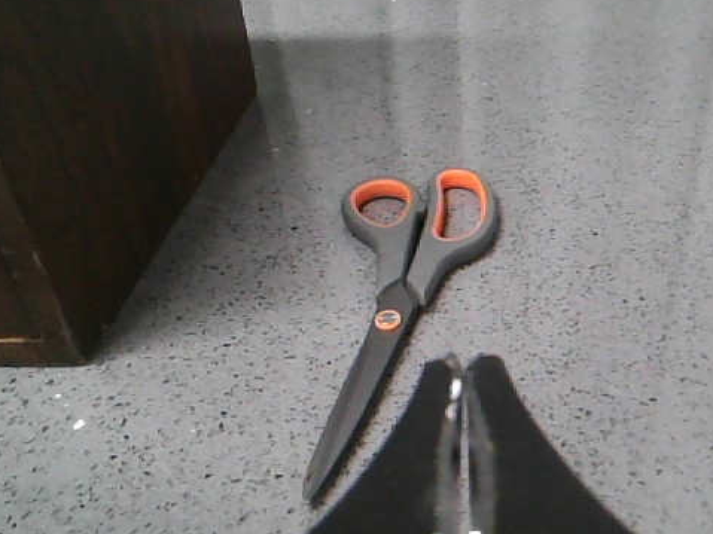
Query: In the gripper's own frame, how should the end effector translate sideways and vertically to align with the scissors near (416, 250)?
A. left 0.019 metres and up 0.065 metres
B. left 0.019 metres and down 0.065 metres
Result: B.
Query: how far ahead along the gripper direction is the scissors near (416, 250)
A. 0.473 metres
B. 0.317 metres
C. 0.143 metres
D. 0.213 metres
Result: D.
